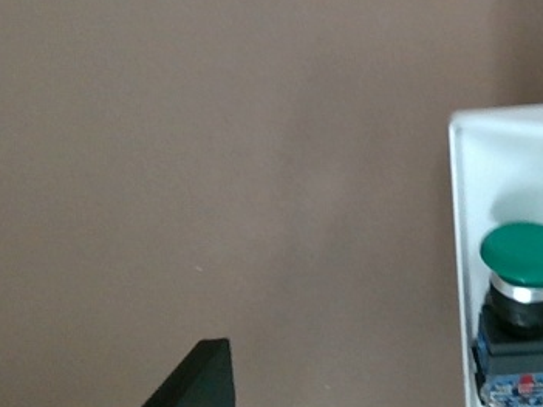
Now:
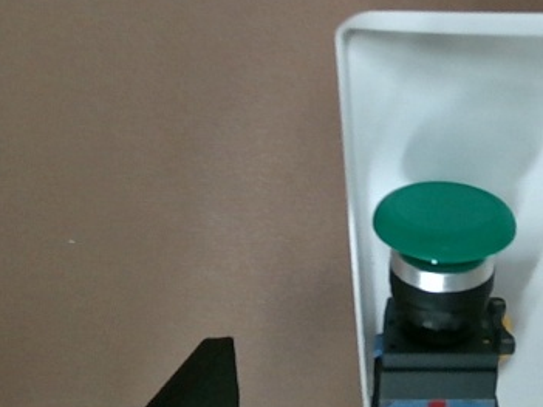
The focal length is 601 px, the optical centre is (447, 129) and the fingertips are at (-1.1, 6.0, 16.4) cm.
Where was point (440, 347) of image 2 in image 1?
[528, 338]
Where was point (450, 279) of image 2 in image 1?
[535, 293]
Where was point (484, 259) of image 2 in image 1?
out of view
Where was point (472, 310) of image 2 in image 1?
out of view
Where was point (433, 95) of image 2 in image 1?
[516, 163]
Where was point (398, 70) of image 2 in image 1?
[492, 148]
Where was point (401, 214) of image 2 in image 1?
[499, 248]
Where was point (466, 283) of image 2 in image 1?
out of view
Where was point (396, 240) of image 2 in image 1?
[496, 266]
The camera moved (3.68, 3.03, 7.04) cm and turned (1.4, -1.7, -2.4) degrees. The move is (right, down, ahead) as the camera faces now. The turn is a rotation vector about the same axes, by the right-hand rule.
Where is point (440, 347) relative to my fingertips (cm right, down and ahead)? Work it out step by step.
Match in image 1: (528, 338)
Lens distortion: small
Corrected for the turn = (528, 338) rotated by (-1.4, 1.7, 2.4) degrees = (538, 359)
Disparity in x = 538 − 440 = 98 px
Pixels from centre = 538 − 447 = 91 px
Depth = (focal length × move right − pixels from centre × move ahead) / disparity = (601 × 3.68 − 91 × 7.04) / 98 = (2211.68 − 640.64) / 98 = 1571.04 / 98 = 16.0 cm
Right of the camera = (x − centre x) × depth / focal length = (440 − 447) × 16.0 / 601 = -0.2 cm
Down from the camera = (y − centre y) × depth / focal length = (347 − 129) × 16.0 / 601 = 5.8 cm
Offset = (right, down, depth) − fingertips = (-0.2, 5.8, 16.0) − (-1.1, 6.0, 16.4) = (0.9, -0.2, -0.4) cm
Between the fingers? yes
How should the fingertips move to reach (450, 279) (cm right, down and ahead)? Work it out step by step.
Match in image 1: (535, 293)
Lens distortion: small
Corrected for the turn = (535, 293) rotated by (-1.4, 1.7, 2.4) degrees = (547, 314)
Disparity in x = 547 − 450 = 97 px
Pixels from centre = 547 − 447 = 100 px
Depth = (focal length × move right − pixels from centre × move ahead) / disparity = (601 × 3.68 − 100 × 7.04) / 97 = (2211.68 − 704) / 97 = 1507.68 / 97 = 15.5 cm
Right of the camera = (x − centre x) × depth / focal length = (450 − 447) × 15.5 / 601 = 0.1 cm
Down from the camera = (y − centre y) × depth / focal length = (279 − 129) × 15.5 / 601 = 3.9 cm
Offset = (right, down, depth) − fingertips = (0.1, 3.9, 15.5) − (-1.1, 6.0, 16.4) = (1.2, -2.1, -0.9) cm
Between the fingers? no
